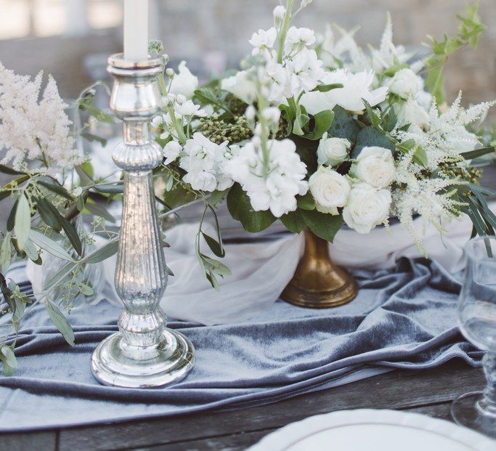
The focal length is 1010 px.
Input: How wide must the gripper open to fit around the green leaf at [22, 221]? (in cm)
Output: Around 1.4 centimetres
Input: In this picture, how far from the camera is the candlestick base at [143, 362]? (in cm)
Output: Around 98.7 centimetres
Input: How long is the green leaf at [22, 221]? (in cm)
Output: Around 5.1 centimetres
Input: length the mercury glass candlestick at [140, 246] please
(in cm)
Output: Around 30.6 centimetres
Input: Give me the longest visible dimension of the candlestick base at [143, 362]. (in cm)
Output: Around 10.1 centimetres
